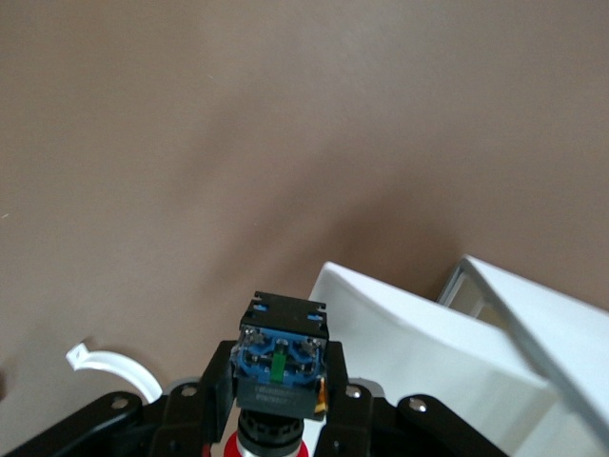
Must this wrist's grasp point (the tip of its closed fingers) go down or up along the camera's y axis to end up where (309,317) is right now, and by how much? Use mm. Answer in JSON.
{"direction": "up", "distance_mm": 22}

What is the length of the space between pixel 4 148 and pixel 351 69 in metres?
0.416

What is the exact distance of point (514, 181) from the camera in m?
0.384

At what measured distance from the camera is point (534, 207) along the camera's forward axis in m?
0.390

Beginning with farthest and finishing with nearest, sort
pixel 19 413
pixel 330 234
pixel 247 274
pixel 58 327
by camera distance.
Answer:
1. pixel 19 413
2. pixel 58 327
3. pixel 247 274
4. pixel 330 234

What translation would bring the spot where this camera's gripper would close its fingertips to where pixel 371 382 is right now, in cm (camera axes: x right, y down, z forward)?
(4.3, 1.6, 1.8)

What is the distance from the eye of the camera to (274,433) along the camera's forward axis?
0.153 meters

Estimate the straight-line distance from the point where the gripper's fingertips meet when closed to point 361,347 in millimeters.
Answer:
99

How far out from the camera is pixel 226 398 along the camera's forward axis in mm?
139

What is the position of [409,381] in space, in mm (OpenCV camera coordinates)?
(67, 99, 241)

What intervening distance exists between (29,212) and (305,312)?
460 mm

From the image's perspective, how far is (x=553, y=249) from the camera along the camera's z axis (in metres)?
0.402

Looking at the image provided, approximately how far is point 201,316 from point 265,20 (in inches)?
13.91

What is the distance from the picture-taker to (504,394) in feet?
0.766

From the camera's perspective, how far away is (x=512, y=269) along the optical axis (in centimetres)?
41.3

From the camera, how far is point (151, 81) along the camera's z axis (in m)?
0.393

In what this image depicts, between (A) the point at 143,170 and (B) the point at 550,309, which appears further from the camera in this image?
(A) the point at 143,170

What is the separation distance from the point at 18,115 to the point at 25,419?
46.5 centimetres

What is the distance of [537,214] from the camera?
15.43 inches

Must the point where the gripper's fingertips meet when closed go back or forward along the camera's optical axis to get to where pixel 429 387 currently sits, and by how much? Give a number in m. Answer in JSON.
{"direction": "forward", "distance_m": 0.075}

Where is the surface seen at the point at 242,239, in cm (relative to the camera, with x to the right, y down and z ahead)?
(-7.7, 1.1, 43.8)

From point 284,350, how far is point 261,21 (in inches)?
13.29

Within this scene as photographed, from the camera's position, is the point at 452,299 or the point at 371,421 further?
the point at 452,299

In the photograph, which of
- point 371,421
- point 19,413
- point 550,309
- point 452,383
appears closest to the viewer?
point 371,421

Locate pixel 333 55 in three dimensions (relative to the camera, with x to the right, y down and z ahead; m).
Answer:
(0.027, -0.174, 0.366)

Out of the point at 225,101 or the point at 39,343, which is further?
the point at 39,343

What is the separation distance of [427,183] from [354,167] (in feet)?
0.263
